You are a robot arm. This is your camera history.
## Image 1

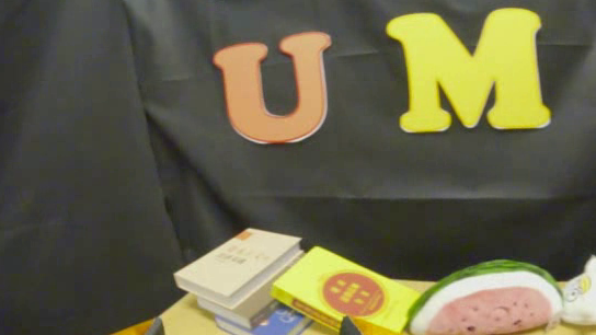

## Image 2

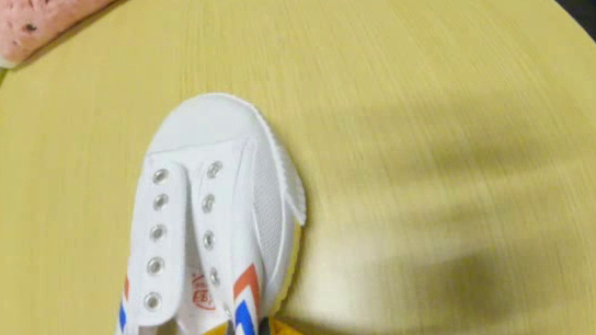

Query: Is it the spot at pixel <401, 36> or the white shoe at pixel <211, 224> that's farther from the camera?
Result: The more distant is the spot at pixel <401, 36>.
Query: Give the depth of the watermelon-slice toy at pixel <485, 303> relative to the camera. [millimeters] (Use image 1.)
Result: Estimated at 508 mm.
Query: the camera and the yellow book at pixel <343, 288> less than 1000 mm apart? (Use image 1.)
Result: yep
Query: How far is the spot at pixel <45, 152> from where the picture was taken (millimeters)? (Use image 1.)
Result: About 764 mm.
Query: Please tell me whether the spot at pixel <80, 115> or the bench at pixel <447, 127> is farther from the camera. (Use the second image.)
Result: That's the spot at pixel <80, 115>.
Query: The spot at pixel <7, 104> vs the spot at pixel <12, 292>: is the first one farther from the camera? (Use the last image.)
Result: yep
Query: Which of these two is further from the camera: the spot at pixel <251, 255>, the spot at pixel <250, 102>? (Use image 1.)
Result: It's the spot at pixel <250, 102>.
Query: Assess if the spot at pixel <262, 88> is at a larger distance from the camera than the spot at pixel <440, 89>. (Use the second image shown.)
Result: yep
